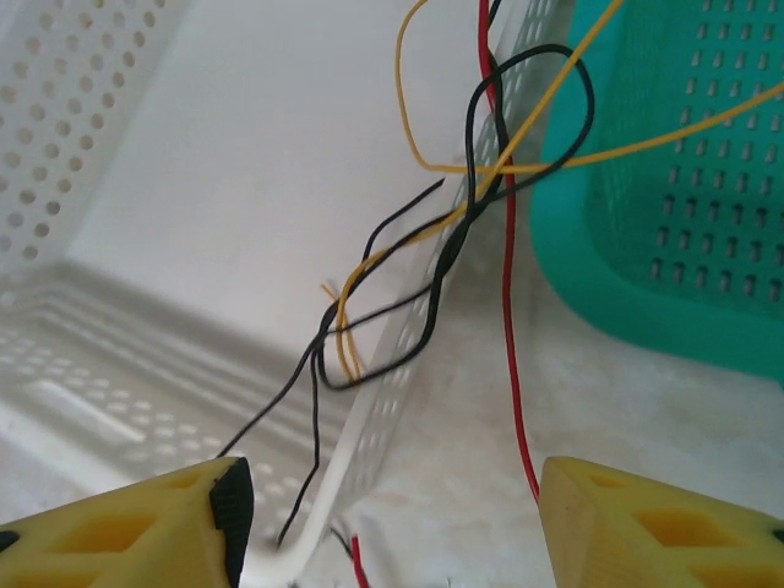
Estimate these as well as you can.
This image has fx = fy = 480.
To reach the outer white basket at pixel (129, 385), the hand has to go left.
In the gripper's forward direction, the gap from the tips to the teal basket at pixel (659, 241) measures thirteen centimetres.
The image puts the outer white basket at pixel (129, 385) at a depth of twenty-six centimetres.
